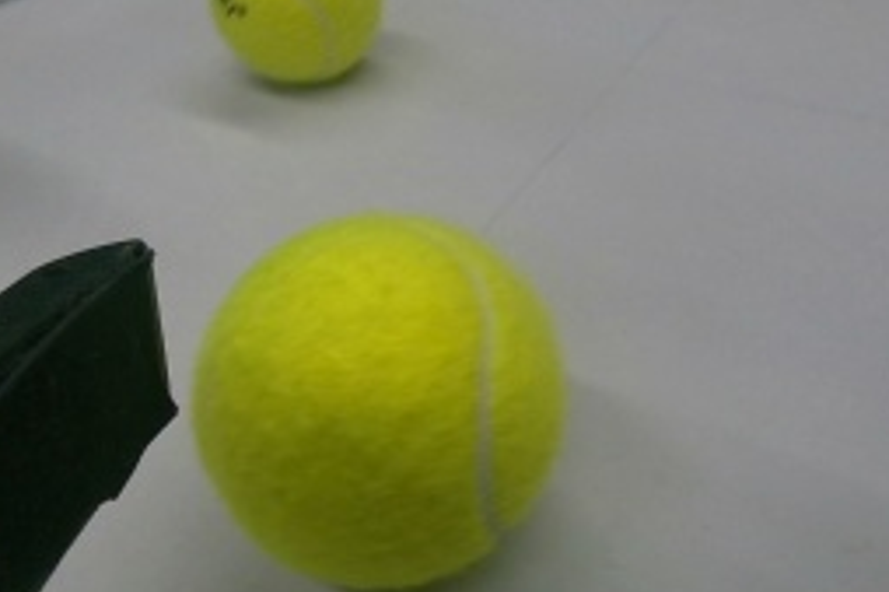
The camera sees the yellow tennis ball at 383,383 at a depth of 11 cm.
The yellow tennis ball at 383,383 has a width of 6 cm.
